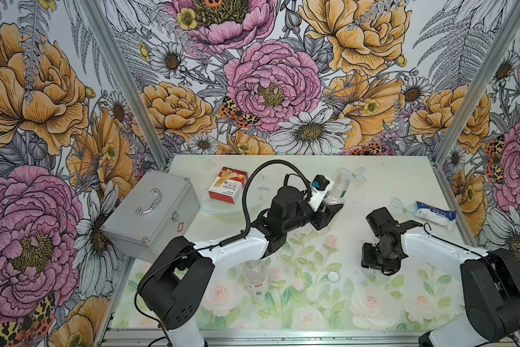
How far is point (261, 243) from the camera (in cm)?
63.2
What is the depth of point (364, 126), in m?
1.152
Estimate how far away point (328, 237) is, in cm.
100.2
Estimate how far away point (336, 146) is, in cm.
123.7
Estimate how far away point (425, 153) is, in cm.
128.1
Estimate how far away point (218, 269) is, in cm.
53.5
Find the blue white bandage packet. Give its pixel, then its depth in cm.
(446, 218), 101.6 cm
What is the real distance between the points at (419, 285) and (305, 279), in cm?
35.3
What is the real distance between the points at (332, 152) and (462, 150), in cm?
50.7
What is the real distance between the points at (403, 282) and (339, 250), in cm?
21.8
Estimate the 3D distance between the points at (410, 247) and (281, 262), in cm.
44.0
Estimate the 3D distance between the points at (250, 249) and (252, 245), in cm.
0.9
